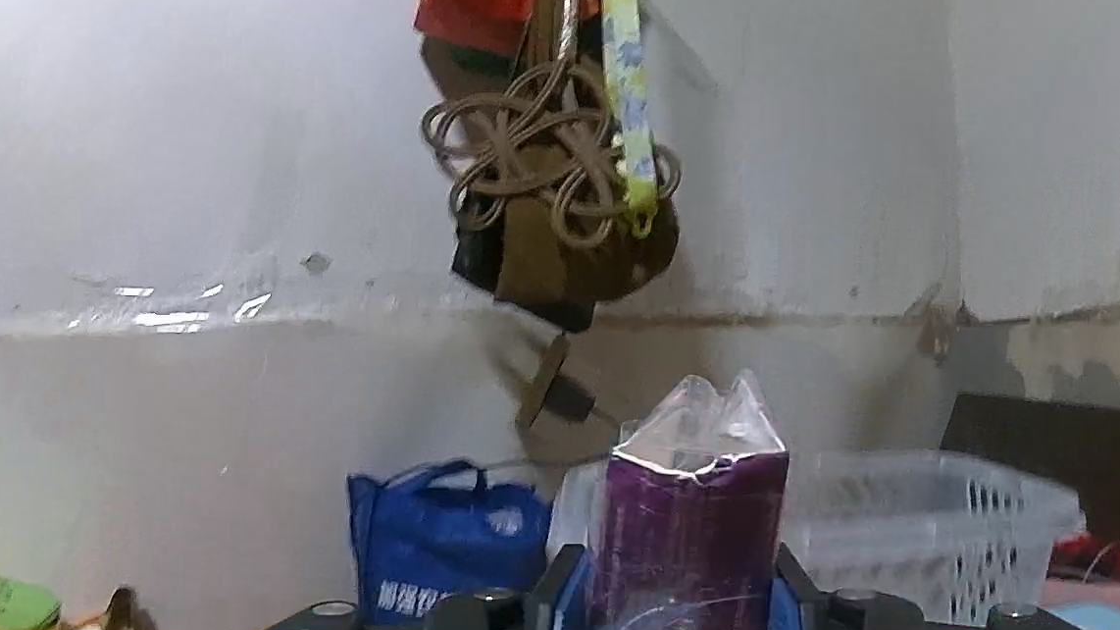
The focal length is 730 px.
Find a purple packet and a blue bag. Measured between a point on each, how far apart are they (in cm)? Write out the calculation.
Purple packet: pixel (696, 485), depth ≈ 12.6 cm
Blue bag: pixel (424, 538), depth ≈ 84.9 cm
Difference in the image plane ≈ 34.3 cm
Depth difference = 84.9 − 12.6 = 72.3 cm
Distance = √(difference in the image plane² + depth difference²) = √(34.3² + 72.3²) = 80.0 cm
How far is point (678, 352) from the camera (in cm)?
113.8
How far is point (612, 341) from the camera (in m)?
1.086
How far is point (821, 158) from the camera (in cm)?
124.6
